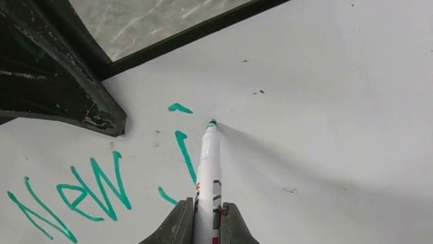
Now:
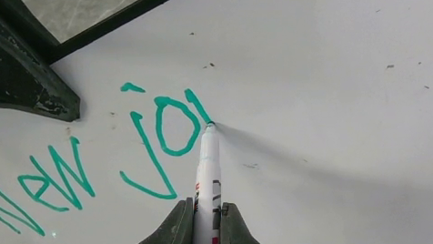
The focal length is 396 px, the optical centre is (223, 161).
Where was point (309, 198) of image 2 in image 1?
[345, 223]
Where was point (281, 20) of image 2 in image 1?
[334, 53]
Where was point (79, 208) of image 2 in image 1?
[114, 219]
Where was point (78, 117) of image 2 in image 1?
[123, 133]
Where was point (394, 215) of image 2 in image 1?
out of view
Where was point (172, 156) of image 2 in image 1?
hidden
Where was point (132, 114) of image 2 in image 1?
[177, 133]
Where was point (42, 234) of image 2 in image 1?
[74, 241]
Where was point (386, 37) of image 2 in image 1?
out of view
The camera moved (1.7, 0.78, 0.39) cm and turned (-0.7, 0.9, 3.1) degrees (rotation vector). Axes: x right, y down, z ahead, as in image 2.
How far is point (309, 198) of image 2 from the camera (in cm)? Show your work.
Same point in image 1: (345, 223)
Lens distortion: small
With the camera's turn undone = (345, 223) rotated by (0.7, -0.9, -3.1) degrees = (341, 211)
Shift in x = 341 - 309 = 32 px
Pixels from centre = 341 - 223 = 118 px
Depth = (focal length · move right - pixels from centre · move ahead) / shift = (396 · 1.7 - 118 · 0.39) / 32 = (673.2 - 46.02) / 32 = 627.18 / 32 = 19.6 cm
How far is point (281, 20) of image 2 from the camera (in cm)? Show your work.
Same point in image 1: (334, 53)
Lens distortion: small
With the camera's turn undone = (334, 53) rotated by (0.7, -0.9, -3.1) degrees = (322, 43)
Shift in x = 322 - 281 = 41 px
Pixels from centre = 322 - 223 = 99 px
Depth = (focal length · move right - pixels from centre · move ahead) / shift = (396 · 1.7 - 99 · 0.39) / 41 = (673.2 - 38.61) / 41 = 634.59 / 41 = 15.5 cm
